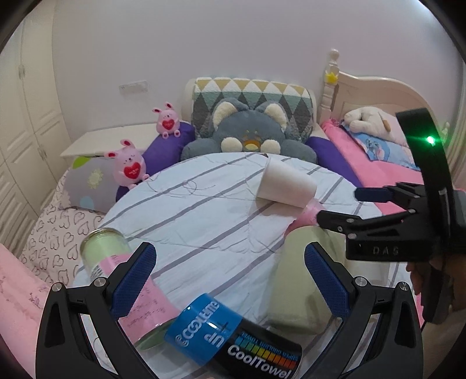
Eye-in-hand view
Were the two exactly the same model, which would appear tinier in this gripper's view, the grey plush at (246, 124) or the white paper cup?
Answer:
The grey plush.
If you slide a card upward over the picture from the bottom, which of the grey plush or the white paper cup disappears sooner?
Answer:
The white paper cup.
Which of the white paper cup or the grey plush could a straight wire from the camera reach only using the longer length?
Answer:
The grey plush.
